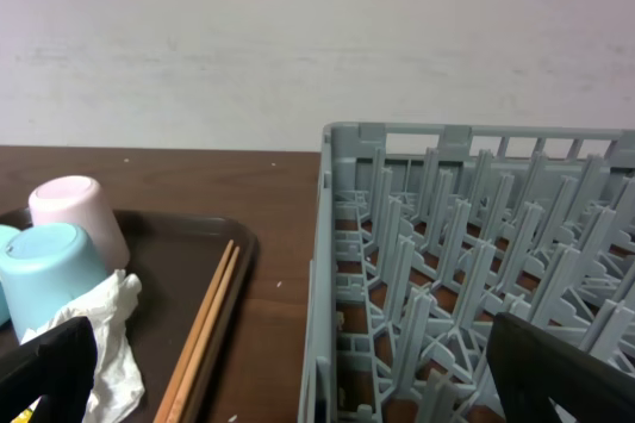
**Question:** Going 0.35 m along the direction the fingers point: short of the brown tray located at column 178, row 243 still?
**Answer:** No

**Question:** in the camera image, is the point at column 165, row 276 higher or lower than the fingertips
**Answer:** The point at column 165, row 276 is higher in the camera image.

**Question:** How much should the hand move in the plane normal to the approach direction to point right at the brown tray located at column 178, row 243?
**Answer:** It's 0.120 m to the left and 0.130 m down in the gripper's frame.

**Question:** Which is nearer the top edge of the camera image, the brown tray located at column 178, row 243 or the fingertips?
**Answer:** The brown tray located at column 178, row 243 is closer to the top edge than the fingertips.

